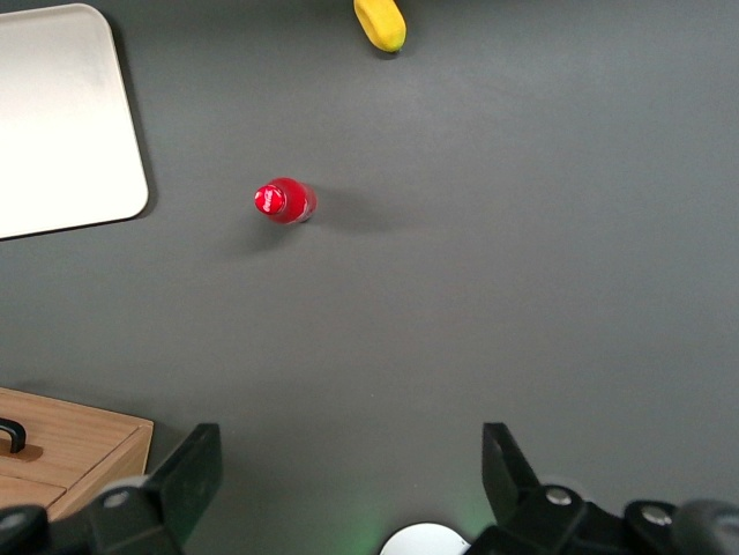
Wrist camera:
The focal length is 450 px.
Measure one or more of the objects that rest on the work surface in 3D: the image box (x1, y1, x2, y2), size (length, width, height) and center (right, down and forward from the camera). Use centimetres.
red bottle: [254, 177, 318, 224]; [4.8, 4.8, 17.7]; [-8.9, -8.9, 52.9] cm

